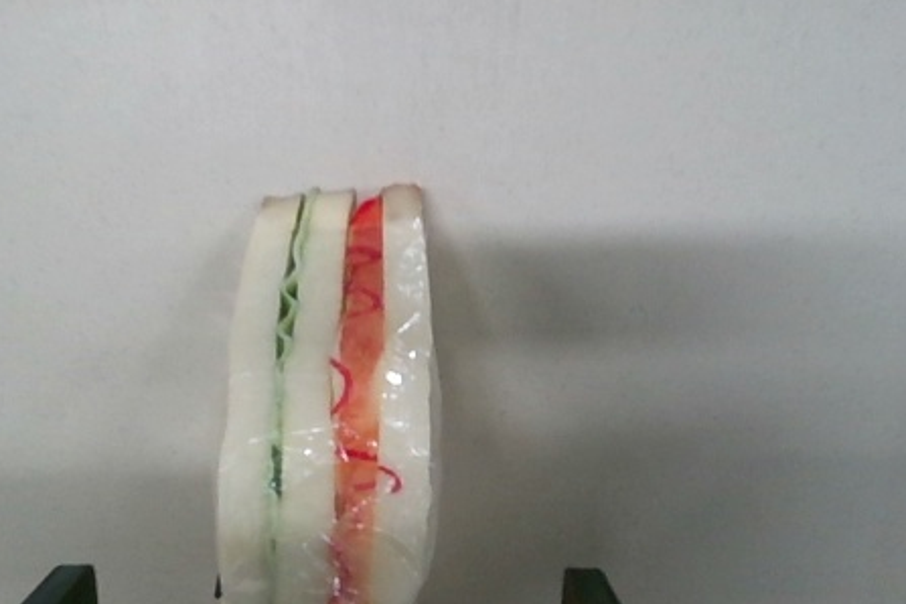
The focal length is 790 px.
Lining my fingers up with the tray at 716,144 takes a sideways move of 0.103 meters to the right.
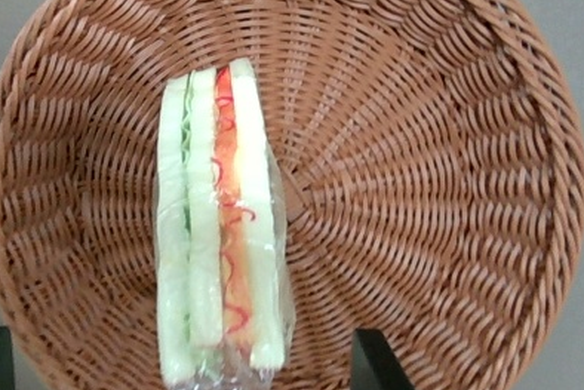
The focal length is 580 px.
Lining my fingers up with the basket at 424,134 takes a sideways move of 0.117 meters to the right.
